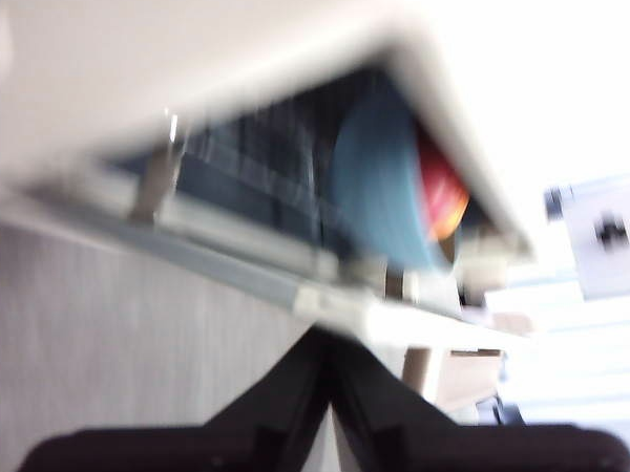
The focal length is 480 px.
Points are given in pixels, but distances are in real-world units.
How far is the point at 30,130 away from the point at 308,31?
63mm

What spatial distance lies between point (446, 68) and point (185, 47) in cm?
6.3

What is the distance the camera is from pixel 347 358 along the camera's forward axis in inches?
4.08

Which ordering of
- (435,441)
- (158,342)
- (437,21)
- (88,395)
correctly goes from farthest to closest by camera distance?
(158,342), (88,395), (437,21), (435,441)

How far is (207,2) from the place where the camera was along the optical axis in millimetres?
77

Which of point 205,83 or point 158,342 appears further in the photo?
point 158,342

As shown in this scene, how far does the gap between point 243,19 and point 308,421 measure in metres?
0.072

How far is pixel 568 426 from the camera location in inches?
2.21

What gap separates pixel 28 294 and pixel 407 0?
0.217 metres

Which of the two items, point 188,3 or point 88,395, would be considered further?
point 88,395

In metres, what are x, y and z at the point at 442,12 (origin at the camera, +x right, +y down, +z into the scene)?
(0.027, -0.047, 0.100)

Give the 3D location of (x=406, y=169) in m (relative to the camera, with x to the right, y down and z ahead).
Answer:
(0.033, -0.024, 0.171)

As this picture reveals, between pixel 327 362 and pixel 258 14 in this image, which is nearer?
pixel 258 14

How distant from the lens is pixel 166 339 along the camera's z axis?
291 millimetres

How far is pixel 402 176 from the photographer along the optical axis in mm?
172

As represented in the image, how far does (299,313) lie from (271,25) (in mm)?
53

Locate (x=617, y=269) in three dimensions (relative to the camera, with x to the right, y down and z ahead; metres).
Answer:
(0.748, 0.082, 1.163)

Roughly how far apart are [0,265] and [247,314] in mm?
175

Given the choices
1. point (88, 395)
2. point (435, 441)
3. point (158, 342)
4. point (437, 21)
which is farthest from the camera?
point (158, 342)

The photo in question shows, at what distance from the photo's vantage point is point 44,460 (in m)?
0.054

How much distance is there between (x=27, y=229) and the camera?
231 millimetres

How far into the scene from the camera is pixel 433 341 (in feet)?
0.407

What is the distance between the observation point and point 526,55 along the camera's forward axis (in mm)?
153
